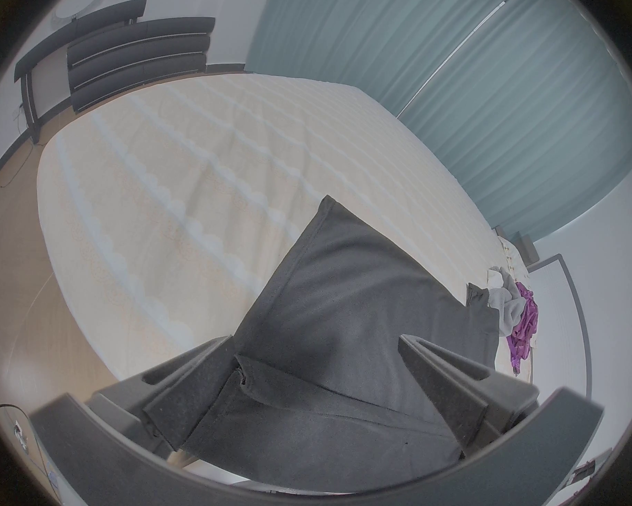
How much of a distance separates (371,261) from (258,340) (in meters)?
0.166

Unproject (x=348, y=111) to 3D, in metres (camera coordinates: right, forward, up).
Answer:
(0.116, 0.525, 0.499)

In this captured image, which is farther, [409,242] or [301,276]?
[409,242]

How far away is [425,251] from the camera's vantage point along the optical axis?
32.6 centimetres

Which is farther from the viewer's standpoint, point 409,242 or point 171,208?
point 409,242

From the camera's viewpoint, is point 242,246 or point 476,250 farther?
point 476,250

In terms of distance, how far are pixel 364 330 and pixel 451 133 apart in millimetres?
1582

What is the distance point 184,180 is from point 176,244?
8.2 centimetres

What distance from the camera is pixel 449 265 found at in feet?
1.170

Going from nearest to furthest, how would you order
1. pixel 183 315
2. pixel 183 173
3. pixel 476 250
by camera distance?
1. pixel 183 315
2. pixel 183 173
3. pixel 476 250

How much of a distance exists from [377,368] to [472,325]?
0.303m

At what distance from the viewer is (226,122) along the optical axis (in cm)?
23.9

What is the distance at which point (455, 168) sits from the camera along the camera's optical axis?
112.4 cm

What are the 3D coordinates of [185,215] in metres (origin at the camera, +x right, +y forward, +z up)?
(-0.133, 0.155, 0.038)

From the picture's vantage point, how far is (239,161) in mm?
215

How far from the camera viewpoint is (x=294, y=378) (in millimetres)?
134

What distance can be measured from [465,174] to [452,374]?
1.707 m

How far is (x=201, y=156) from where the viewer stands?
19.0 centimetres

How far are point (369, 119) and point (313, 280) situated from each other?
0.715 meters

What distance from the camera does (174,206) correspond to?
0.499 feet

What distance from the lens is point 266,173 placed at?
22.7 cm

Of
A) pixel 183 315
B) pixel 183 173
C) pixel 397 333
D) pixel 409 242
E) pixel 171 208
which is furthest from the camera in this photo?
pixel 409 242

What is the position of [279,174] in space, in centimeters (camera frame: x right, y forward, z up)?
(-5.1, 23.5, 10.9)
